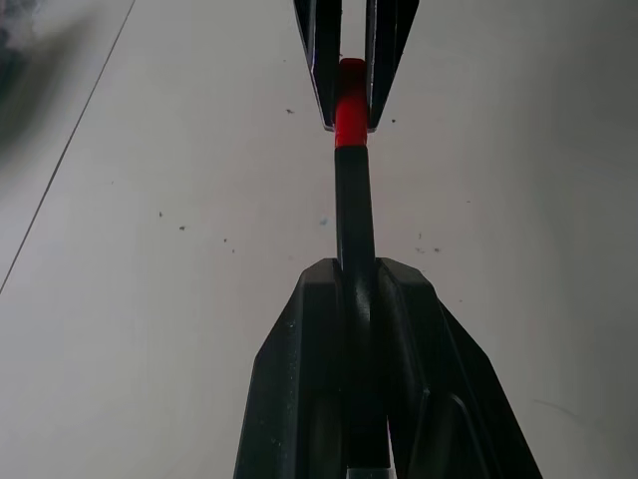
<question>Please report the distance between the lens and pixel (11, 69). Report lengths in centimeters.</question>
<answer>Pixel (11, 69) sits about 36.0 cm away.</answer>
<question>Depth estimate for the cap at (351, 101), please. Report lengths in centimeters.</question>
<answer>Estimated at 11.1 cm.</answer>
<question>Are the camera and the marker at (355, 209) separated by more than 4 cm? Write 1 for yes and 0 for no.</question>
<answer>1</answer>
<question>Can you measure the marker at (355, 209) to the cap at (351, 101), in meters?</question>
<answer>I'd say 0.035 m.</answer>
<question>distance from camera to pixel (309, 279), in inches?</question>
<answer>Depth: 3.1 in.</answer>
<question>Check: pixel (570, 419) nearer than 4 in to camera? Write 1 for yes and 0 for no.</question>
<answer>0</answer>
